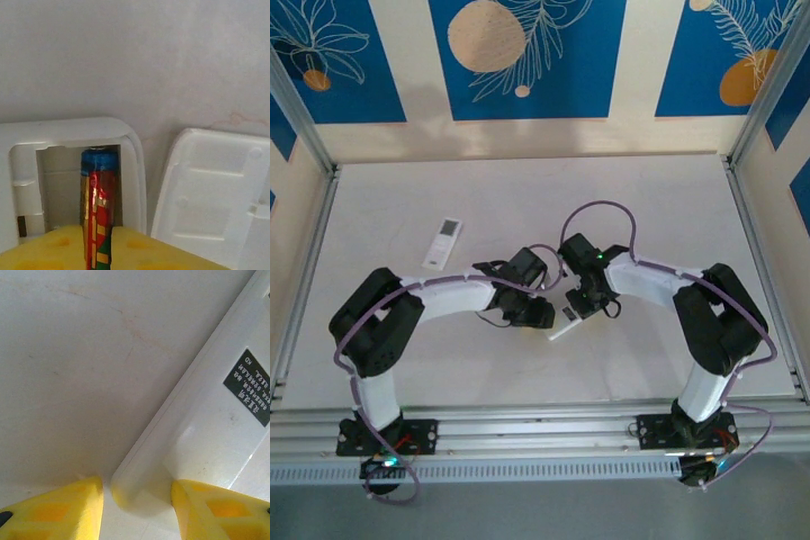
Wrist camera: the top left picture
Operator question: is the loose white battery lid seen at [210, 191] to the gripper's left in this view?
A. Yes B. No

B.

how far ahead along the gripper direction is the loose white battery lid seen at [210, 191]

14 millimeters.

